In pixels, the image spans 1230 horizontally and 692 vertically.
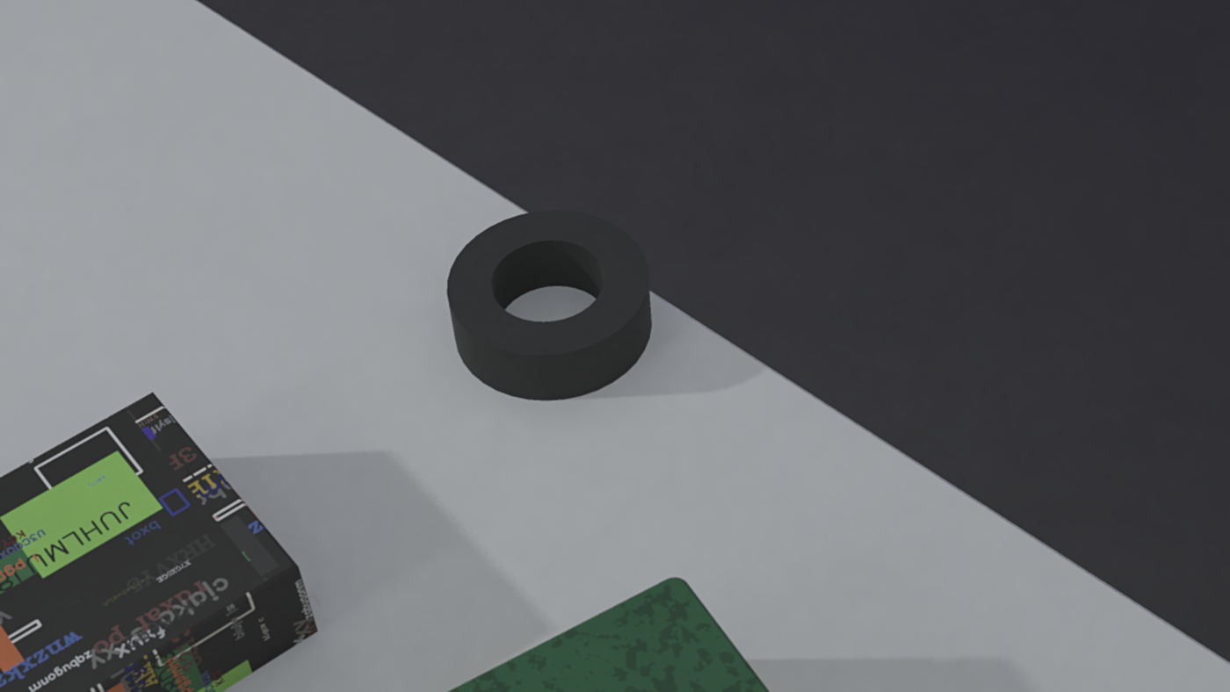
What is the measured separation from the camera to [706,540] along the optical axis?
0.523 m

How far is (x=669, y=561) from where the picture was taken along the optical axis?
519 mm

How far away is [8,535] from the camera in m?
0.501

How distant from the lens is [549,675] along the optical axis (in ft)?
1.493

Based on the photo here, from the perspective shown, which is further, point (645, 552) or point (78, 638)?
point (645, 552)

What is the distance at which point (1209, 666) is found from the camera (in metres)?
0.488

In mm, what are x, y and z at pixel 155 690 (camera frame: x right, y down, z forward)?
(-111, 83, 482)

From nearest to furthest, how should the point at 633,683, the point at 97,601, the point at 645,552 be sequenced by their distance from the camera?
the point at 633,683, the point at 97,601, the point at 645,552

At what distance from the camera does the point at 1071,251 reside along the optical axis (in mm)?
1757

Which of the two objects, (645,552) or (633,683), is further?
(645,552)

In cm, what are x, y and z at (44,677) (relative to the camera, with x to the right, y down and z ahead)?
(-13.4, 7.8, 47.1)

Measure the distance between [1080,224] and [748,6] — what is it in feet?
1.424

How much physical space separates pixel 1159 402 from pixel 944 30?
50.6cm

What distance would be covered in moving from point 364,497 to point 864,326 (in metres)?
1.207

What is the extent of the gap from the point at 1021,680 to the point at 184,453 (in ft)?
0.718

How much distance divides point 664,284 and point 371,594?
1252 millimetres

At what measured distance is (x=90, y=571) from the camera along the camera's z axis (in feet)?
1.613

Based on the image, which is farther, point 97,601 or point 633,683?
point 97,601

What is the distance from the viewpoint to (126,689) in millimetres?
476

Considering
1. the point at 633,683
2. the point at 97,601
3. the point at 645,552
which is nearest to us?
the point at 633,683

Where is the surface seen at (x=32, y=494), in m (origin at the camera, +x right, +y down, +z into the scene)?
(-0.148, 0.038, 0.509)

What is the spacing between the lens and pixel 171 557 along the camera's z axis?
493 millimetres

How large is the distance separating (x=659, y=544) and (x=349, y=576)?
0.267 feet
